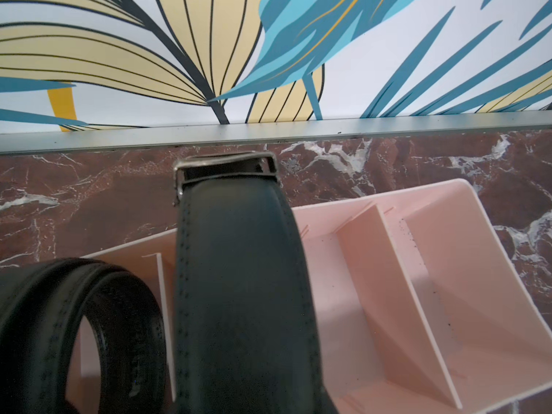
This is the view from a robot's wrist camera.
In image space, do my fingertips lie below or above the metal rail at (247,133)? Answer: In the picture, the fingertips are below the metal rail at (247,133).
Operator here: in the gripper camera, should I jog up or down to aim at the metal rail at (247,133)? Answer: Looks like up.
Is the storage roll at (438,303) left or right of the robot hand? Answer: I'm going with right.
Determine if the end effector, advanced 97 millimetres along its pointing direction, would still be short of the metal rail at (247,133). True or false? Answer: True
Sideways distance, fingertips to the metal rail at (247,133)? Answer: 6 millimetres to the left to line up with the metal rail at (247,133).
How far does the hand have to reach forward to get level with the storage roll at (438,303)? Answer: About 96 millimetres, forward only.
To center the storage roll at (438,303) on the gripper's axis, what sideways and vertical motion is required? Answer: In the gripper frame, pointing the fingers straight at the storage roll at (438,303) calls for a shift of 159 millimetres to the right and 69 millimetres down.
